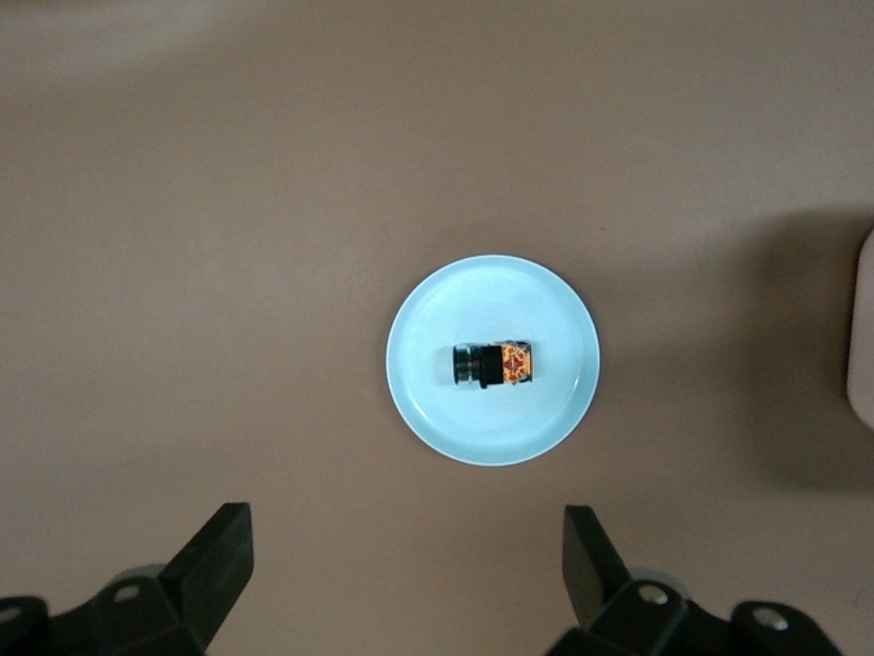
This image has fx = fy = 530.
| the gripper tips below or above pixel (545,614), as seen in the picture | above |
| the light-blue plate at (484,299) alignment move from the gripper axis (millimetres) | right: 47 and up: 65 |
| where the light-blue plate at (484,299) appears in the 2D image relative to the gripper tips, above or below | above |
